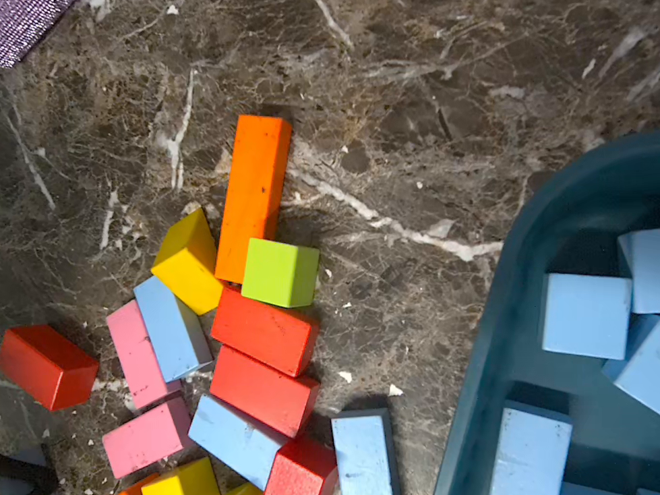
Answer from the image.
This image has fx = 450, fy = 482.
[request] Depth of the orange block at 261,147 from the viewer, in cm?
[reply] I'd estimate 25.4 cm.
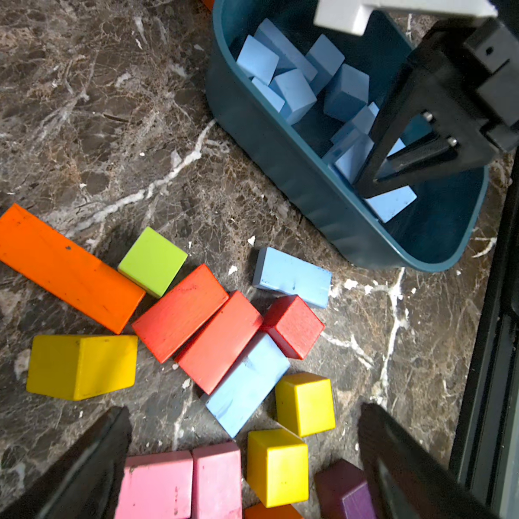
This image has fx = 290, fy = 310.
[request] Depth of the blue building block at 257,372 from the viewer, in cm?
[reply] I'd estimate 19.7 cm.
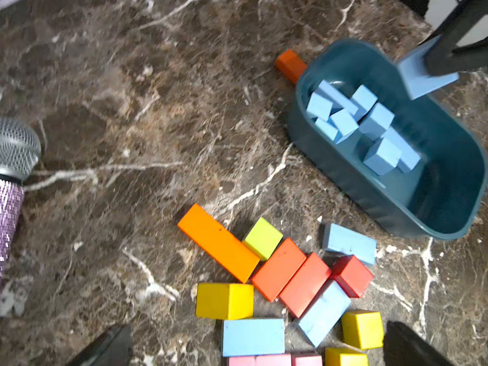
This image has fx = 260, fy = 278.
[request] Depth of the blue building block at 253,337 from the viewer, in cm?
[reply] I'd estimate 24.4 cm.
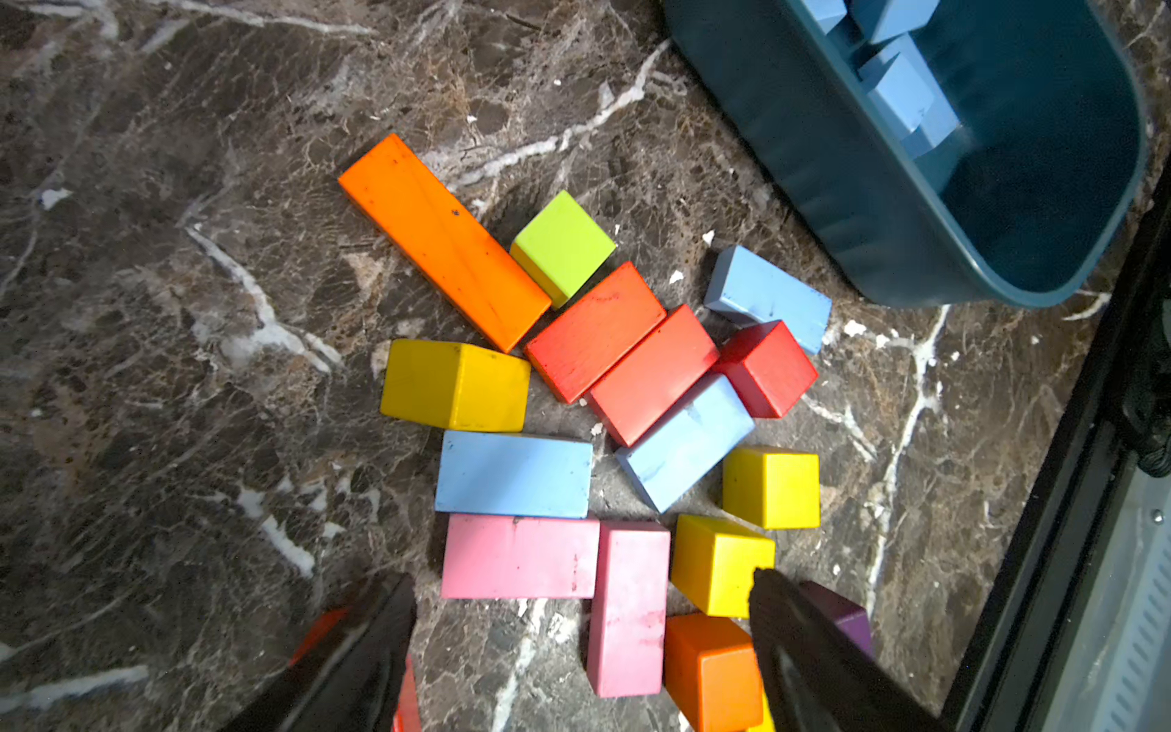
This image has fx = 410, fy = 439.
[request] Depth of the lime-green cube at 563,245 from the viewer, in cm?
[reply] I'd estimate 15.8 cm.
